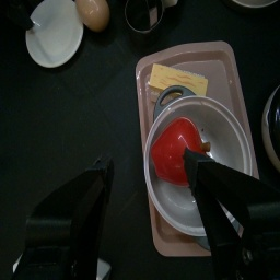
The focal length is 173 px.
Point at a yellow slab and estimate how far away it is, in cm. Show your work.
Pixel: (178, 79)
Endpoints: (150, 76), (205, 89)
Apparent span = √((205 − 150)² + (89 − 76)²) = 57 px
Real span ≈ 7.5 cm
Distance = focal length × real span ÷ apparent span = 173 × 7.5 ÷ 57 = 22.8 cm
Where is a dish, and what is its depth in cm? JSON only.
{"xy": [55, 33], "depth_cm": 31.0}
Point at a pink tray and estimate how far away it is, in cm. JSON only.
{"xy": [220, 79], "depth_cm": 26.5}
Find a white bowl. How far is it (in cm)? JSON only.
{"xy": [224, 142], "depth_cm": 21.6}
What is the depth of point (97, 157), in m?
0.266
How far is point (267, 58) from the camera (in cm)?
27.1
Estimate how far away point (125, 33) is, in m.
0.301
